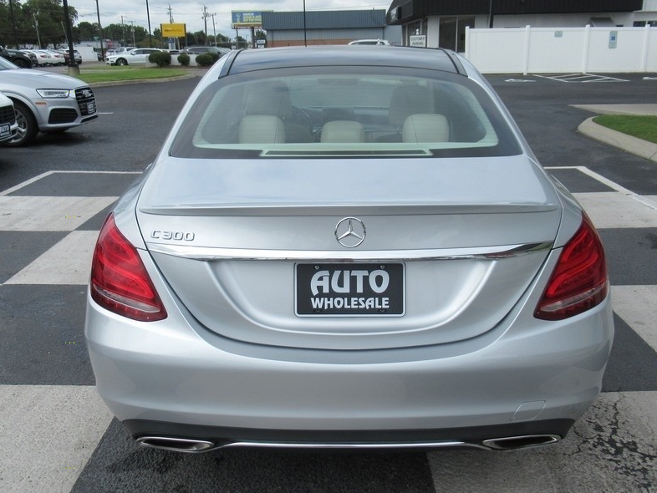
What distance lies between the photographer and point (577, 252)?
84.7 inches

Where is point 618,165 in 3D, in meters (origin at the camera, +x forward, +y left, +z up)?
(8.57, -3.75, 1.05)

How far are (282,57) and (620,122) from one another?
9.36m

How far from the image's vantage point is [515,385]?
2.05 metres

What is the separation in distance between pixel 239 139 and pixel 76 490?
1.51 m

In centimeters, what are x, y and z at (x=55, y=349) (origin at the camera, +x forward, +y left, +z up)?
(371, 153, -58)

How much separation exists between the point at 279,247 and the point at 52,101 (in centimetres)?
991

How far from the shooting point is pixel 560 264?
2103 millimetres

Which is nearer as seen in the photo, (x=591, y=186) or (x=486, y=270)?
(x=486, y=270)

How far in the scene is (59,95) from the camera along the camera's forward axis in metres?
10.8

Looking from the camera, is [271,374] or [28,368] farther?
[28,368]

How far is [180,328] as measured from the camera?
6.81ft

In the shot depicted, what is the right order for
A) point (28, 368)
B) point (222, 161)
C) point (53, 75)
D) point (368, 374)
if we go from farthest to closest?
point (53, 75)
point (28, 368)
point (222, 161)
point (368, 374)

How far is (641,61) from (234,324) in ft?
114

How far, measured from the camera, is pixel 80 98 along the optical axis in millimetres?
11127

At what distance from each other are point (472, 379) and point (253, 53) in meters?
2.35

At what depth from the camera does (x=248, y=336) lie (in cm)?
206

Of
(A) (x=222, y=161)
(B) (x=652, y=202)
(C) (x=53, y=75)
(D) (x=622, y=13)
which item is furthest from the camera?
(D) (x=622, y=13)

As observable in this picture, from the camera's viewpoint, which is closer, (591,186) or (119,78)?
(591,186)

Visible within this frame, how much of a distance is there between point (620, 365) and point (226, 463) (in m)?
2.10

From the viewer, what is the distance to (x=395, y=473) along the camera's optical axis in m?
2.64

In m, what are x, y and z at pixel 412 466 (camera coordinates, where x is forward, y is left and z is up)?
(2.69, -0.34, -0.89)

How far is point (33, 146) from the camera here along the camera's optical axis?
1069 centimetres
